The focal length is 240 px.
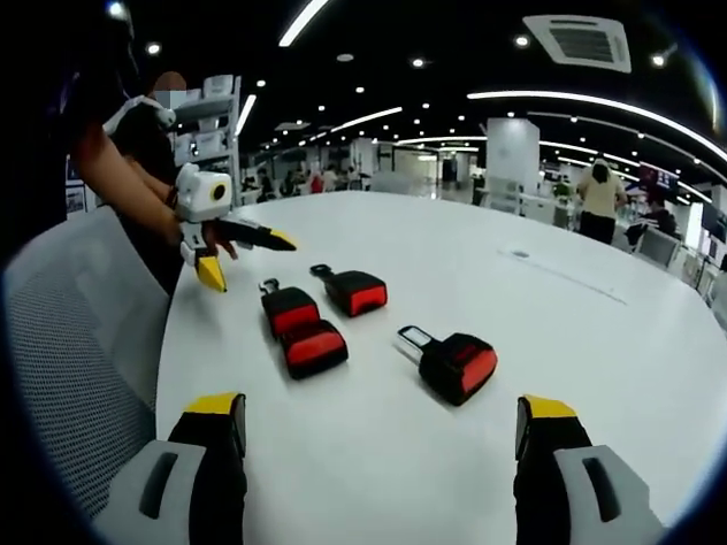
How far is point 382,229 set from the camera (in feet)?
2.068

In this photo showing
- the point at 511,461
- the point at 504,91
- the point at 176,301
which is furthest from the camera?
the point at 504,91

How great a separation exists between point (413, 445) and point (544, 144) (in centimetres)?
636.7

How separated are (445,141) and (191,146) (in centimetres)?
555.0

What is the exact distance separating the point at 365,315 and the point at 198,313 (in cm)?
22.5

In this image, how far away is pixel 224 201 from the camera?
1.001ft

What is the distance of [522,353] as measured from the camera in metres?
0.191

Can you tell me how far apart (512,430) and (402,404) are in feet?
0.283

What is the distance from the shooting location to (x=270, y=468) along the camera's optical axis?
10.7 centimetres

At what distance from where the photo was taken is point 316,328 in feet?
0.653

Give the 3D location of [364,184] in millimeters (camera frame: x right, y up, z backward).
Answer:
(3, 1884, -4995)

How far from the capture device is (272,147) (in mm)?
5568

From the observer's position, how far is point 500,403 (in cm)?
14.6

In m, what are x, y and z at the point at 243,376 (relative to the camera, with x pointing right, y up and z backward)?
(-0.106, -0.090, -0.181)

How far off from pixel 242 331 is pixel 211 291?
0.146 m

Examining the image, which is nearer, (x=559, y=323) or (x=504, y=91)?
(x=559, y=323)

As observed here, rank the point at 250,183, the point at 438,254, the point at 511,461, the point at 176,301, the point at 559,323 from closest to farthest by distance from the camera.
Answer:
the point at 511,461 < the point at 559,323 < the point at 176,301 < the point at 438,254 < the point at 250,183

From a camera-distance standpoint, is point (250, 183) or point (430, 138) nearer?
point (250, 183)

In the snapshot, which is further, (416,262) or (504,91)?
(504,91)

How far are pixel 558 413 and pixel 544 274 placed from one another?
387mm

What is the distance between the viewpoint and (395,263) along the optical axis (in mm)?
406

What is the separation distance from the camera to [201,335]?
231 millimetres

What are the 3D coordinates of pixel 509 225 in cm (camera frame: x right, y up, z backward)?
(48.6, 16.1, -70.7)
